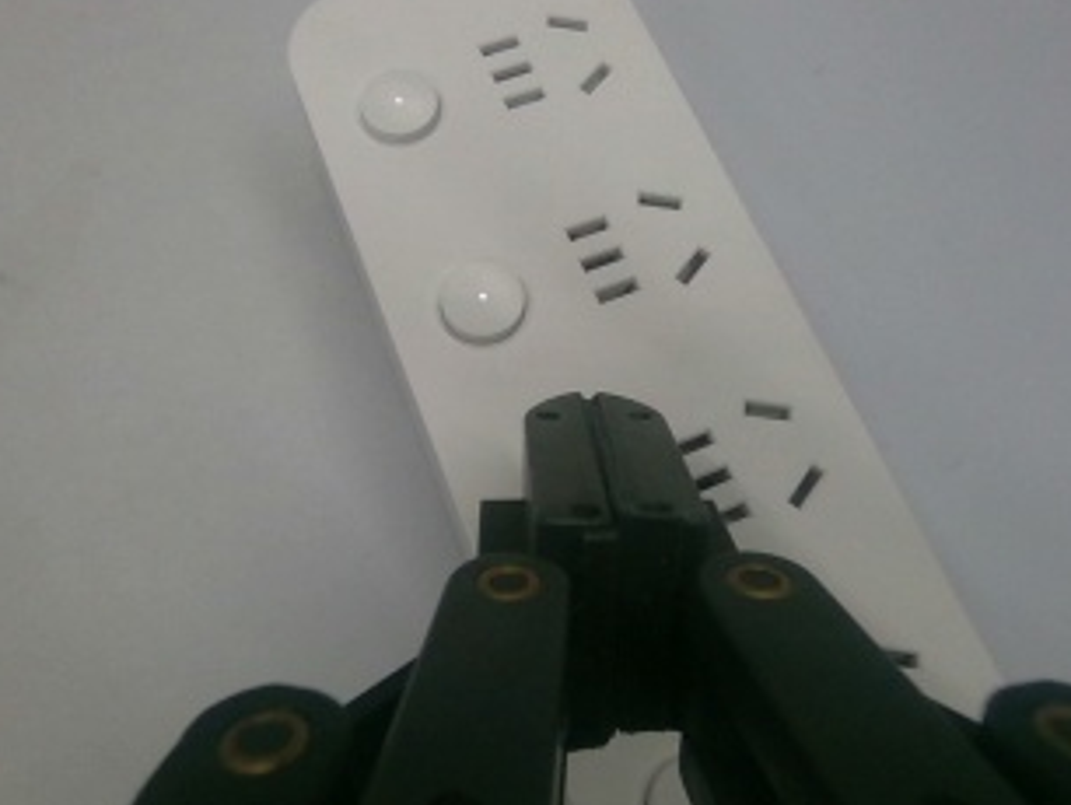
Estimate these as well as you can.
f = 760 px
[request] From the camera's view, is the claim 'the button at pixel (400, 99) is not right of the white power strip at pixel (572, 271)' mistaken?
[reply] no
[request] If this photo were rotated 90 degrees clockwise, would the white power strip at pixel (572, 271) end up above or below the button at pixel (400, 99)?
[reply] below
